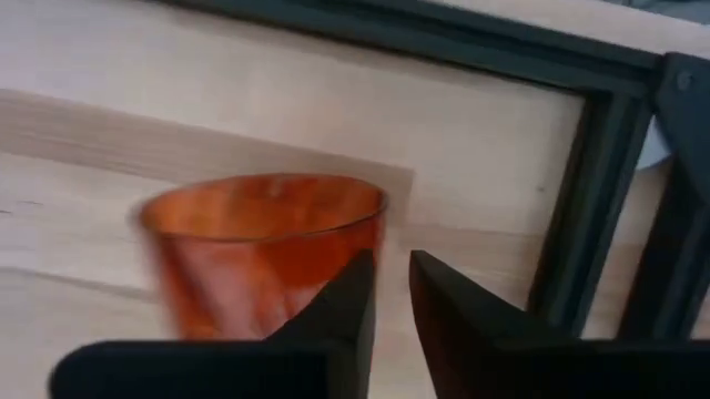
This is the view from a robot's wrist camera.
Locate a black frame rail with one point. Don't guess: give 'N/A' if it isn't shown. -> [577, 223]
